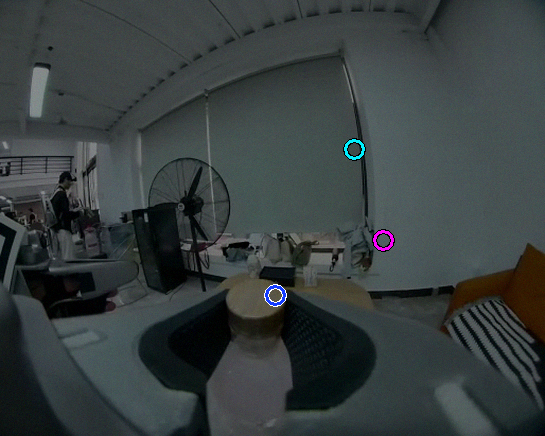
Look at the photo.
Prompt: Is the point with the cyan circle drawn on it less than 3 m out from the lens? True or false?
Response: true

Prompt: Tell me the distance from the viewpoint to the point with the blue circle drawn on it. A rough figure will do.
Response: 0.1 m

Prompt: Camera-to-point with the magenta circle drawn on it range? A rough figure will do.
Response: 1.3 m

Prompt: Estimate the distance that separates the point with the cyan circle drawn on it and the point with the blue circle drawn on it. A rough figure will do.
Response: 1.7 m

